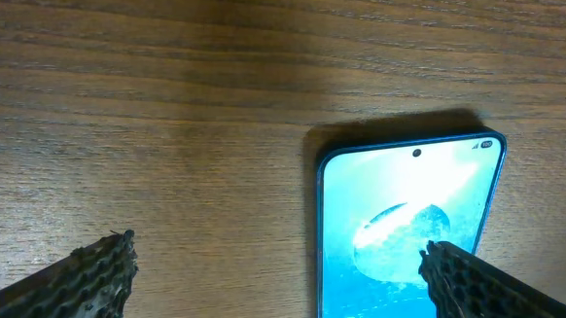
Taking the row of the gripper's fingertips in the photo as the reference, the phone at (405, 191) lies above it.
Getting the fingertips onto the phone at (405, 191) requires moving 4.8 centimeters to the right, 0.1 centimeters up and 3.3 centimeters forward.
